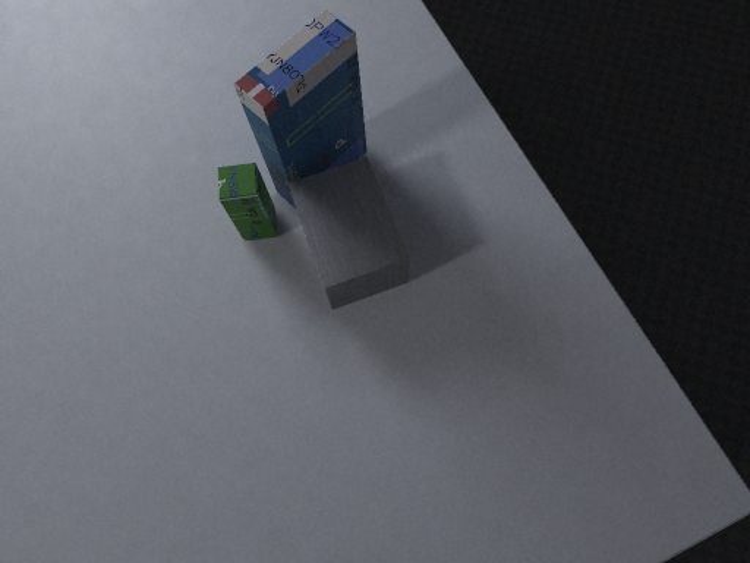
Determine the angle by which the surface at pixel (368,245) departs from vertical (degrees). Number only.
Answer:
90
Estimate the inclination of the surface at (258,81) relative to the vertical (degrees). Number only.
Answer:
90
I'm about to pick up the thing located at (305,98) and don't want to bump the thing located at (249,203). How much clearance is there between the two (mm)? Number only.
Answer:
12
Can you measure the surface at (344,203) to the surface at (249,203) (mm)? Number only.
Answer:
73
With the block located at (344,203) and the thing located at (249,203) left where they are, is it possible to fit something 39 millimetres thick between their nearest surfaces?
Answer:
nope
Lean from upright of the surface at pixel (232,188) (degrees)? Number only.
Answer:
89
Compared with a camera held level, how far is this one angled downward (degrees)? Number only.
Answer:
70
